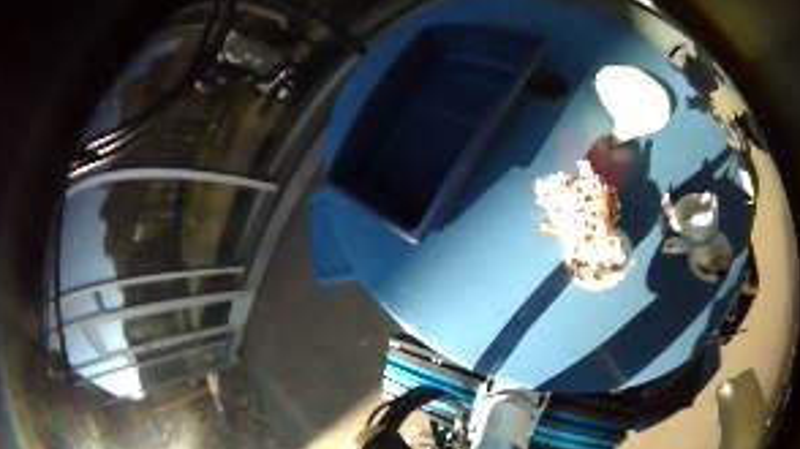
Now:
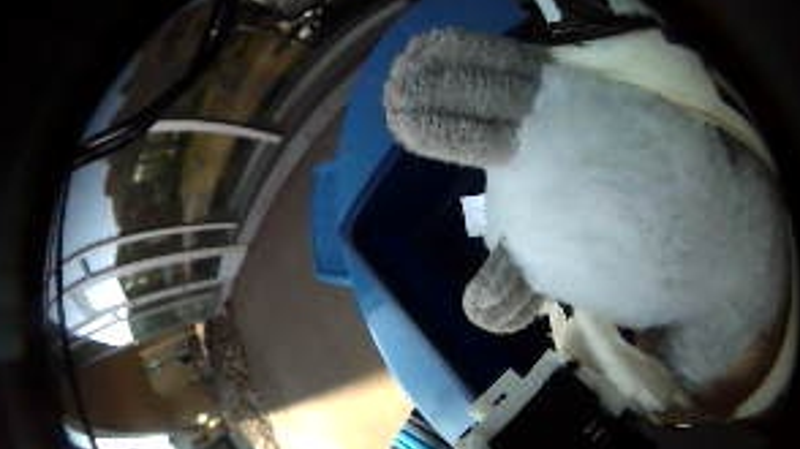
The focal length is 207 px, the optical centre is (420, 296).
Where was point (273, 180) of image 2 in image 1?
[274, 226]
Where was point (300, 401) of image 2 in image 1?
[318, 436]
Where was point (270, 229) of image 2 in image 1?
[275, 271]
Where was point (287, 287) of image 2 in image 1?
[295, 320]
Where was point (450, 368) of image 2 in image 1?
[375, 209]
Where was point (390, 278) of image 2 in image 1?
[349, 191]
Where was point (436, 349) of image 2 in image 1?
[368, 204]
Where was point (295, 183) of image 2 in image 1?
[293, 226]
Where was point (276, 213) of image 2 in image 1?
[279, 255]
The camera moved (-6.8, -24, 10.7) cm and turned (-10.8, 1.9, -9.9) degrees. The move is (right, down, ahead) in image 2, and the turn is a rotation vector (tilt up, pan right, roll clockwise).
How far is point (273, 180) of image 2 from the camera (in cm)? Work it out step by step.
Same point in image 1: (274, 226)
Lens distortion: too large to triangulate
Depth ≈ 131.1 cm
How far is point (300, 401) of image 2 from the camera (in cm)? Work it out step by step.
Same point in image 1: (318, 436)
Lens distortion: too large to triangulate
Depth ≈ 217.3 cm
